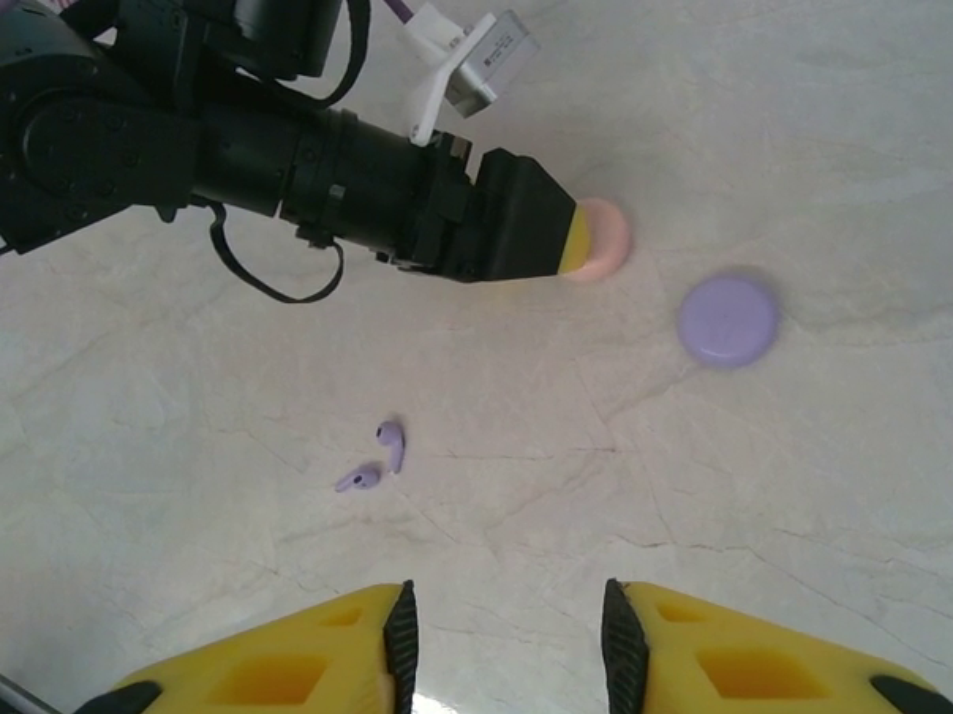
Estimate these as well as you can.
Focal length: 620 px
If a divider were set up midway between the earbud near (391, 433) and the pink disc, which compartment would the pink disc end up in, from the camera's view: left or right?
right
Scanning this photo from top to bottom, which do you reach first, the pink disc or the earbud near (391, 433)?
the pink disc
Which side of the earbud near (391, 433) is the inner side, facing the pink disc, in the image, right or left?
right
